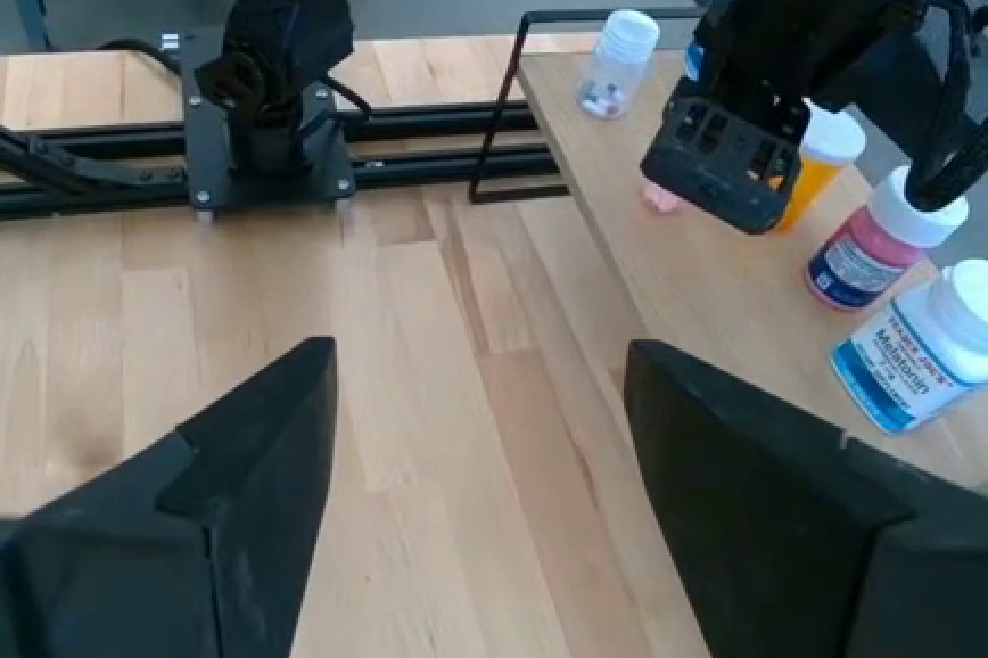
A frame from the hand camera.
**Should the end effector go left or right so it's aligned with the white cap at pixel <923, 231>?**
Right, that's it.

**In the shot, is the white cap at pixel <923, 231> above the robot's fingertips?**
Yes.

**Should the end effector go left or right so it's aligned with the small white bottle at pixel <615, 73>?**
Right, that's it.

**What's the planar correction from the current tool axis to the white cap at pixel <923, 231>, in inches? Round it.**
The alignment correction needed for the white cap at pixel <923, 231> in the tool frame is 9 inches to the right and 2 inches down.

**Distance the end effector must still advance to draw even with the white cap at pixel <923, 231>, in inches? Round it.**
The white cap at pixel <923, 231>: 9 inches.

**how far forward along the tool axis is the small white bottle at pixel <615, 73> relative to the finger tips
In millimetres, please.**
The small white bottle at pixel <615, 73> is 369 millimetres ahead.

